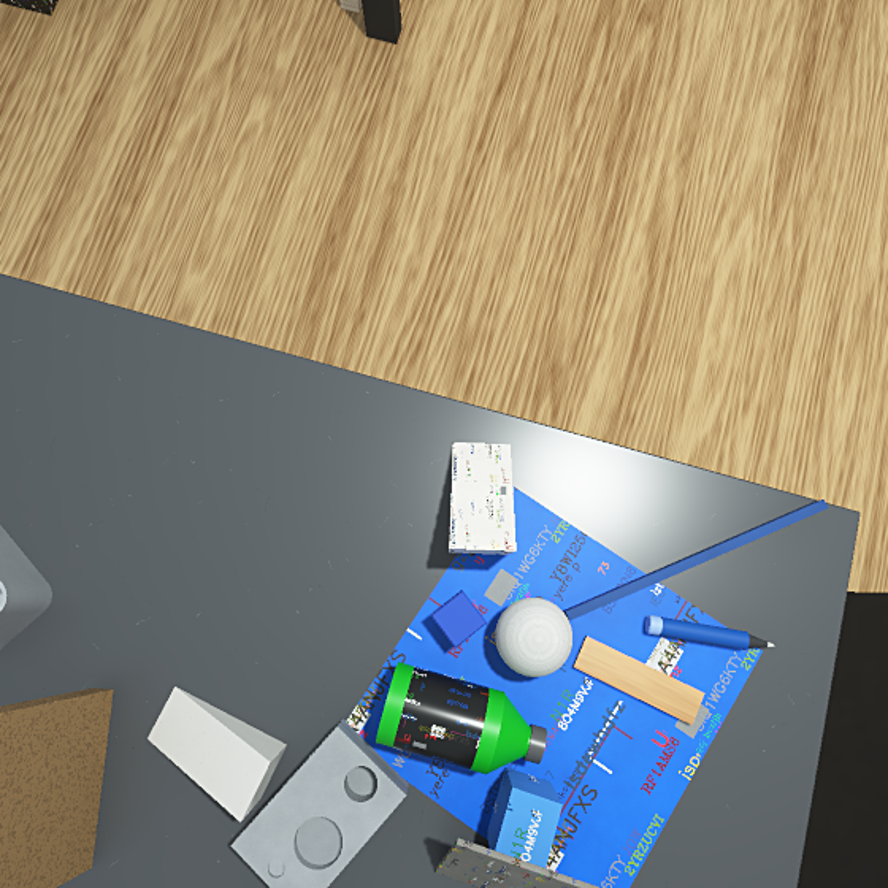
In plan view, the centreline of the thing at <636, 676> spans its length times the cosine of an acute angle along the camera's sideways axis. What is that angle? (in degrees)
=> Approximately 26 degrees
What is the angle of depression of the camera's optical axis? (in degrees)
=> Approximately 79 degrees
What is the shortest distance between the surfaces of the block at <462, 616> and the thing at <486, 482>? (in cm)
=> Approximately 3.4 cm
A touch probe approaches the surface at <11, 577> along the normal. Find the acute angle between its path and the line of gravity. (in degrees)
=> Approximately 90 degrees
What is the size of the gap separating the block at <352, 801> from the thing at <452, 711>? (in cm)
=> Approximately 1.3 cm
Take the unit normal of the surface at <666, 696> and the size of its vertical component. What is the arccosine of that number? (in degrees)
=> Approximately 0 degrees
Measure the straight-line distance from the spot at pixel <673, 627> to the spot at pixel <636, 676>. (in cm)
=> Approximately 5.6 cm
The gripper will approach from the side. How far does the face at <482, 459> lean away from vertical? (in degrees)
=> Approximately 54 degrees
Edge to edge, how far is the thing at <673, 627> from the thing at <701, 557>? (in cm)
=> Approximately 2.5 cm
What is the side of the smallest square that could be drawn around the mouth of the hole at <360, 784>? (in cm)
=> Approximately 2.9 cm
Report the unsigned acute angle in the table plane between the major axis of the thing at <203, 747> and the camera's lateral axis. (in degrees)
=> Approximately 26 degrees
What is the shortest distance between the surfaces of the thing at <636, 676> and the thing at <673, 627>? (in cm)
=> Approximately 2.6 cm
